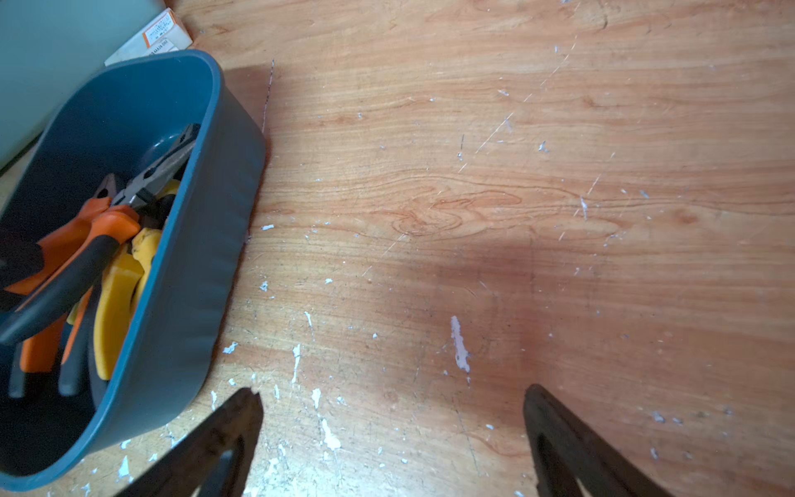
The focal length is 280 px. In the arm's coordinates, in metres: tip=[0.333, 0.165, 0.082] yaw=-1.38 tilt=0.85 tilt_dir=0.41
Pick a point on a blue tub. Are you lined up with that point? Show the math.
Blue tub: pixel (114, 126)
Going straight down, the gripper lands at: (420, 384)
Gap right in the picture ~ -0.266 m
Gap up in the picture ~ 0.191 m
Picture right, in the arm's axes = (cos(yaw), sin(yaw)) = (cos(-1.38), sin(-1.38)) = (0.190, -0.982)
Picture up, in the arm's axes = (-sin(yaw), cos(yaw)) = (0.982, 0.190)
Move = gap right * picture right + gap up * picture up = -0.266 * (0.190, -0.982) + 0.191 * (0.982, 0.190) = (0.137, 0.298) m
Goal = tip + move = (0.333, 0.165) + (0.137, 0.298) = (0.470, 0.463) m
Length of the move = sqrt(0.137**2 + 0.298**2) = 0.328 m
Lined up (within 0.02 m)? 0.328 >= 0.02, so no
